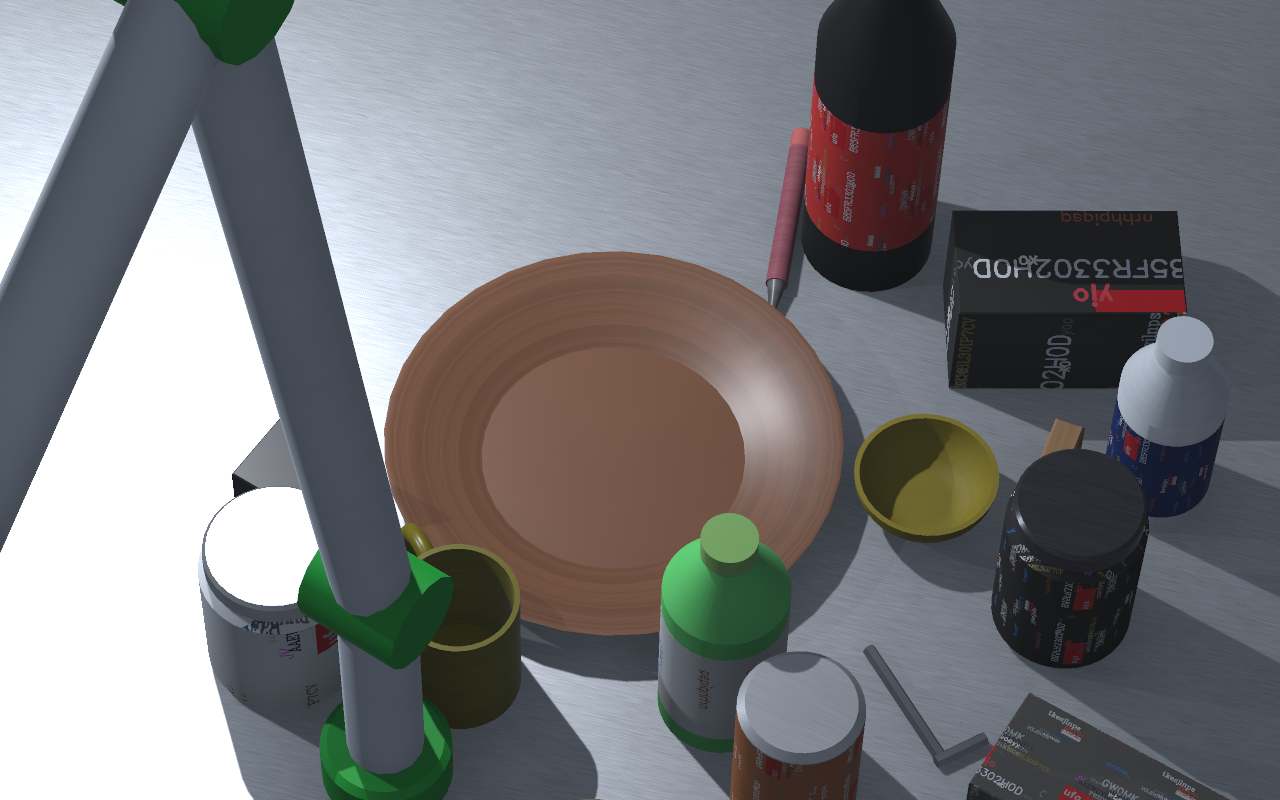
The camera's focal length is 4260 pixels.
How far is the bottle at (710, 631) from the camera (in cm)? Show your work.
Physical size ≈ 6.6 cm
Edge pixels: (660, 627), (787, 638)
Apparent size = √((787 - 660)² + (638 - 627)²) = 127 px
Depth = focal length · physical size / apparent size = 4260 · 6.6 / 127 = 221.4 cm
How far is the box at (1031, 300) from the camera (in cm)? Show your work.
Physical size ≈ 13.5 cm
Edge pixels: (944, 300), (1185, 300)
Apparent size = 1185 - 944 = 241 px
Depth = focal length · physical size / apparent size = 4260 · 13.5 / 241 = 238.6 cm
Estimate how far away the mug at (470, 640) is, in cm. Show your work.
Physical size ≈ 10.1 cm
Edge pixels: (458, 544), (481, 724)
Apparent size = √((481 - 458)² + (724 - 544)²) = 181 px
Depth = focal length · physical size / apparent size = 4260 · 10.1 / 181 = 237.7 cm
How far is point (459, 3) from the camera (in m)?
2.571
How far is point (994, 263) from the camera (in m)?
2.376
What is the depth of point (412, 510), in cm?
234.4
